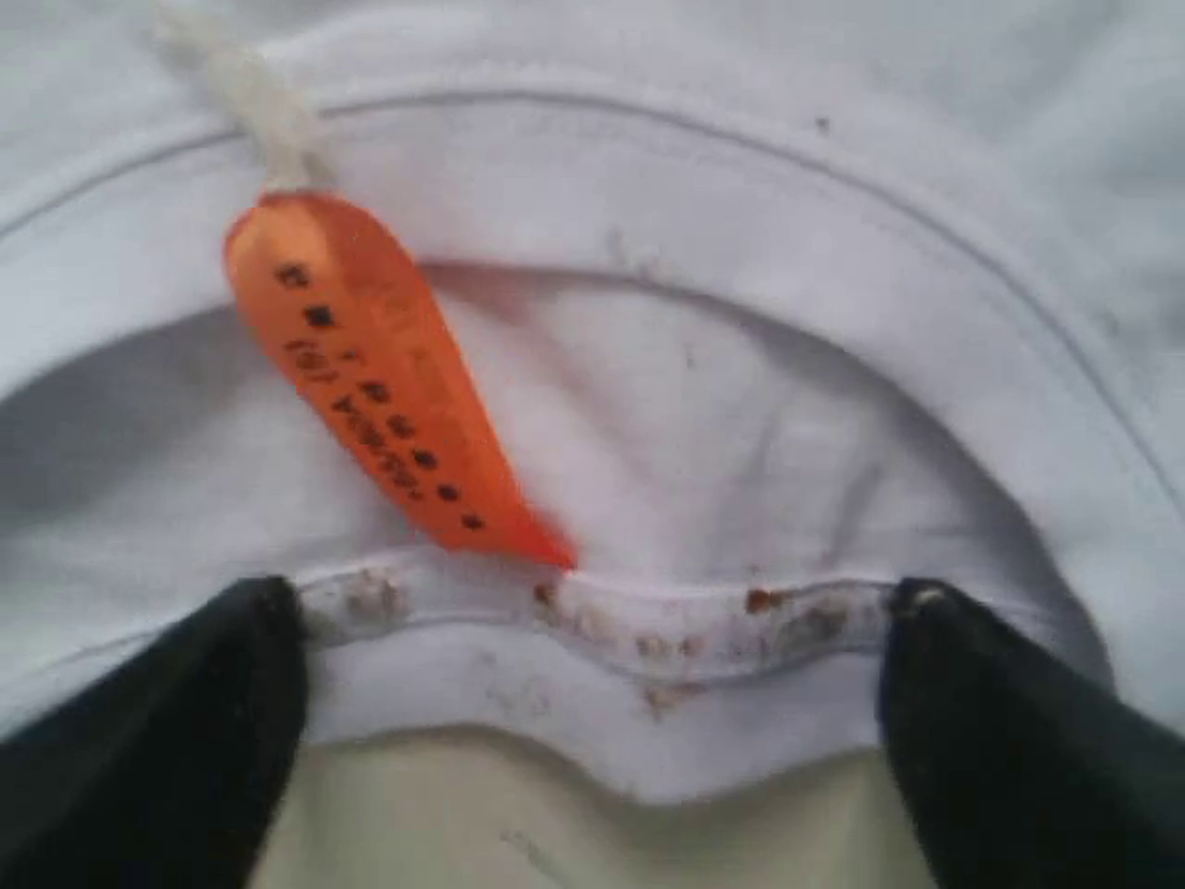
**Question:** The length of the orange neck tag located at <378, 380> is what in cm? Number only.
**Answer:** 5.0

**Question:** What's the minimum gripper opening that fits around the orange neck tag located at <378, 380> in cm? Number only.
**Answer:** 1.6

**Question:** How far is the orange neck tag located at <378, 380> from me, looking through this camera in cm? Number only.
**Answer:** 9.5

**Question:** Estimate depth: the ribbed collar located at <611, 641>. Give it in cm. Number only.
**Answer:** 11.6

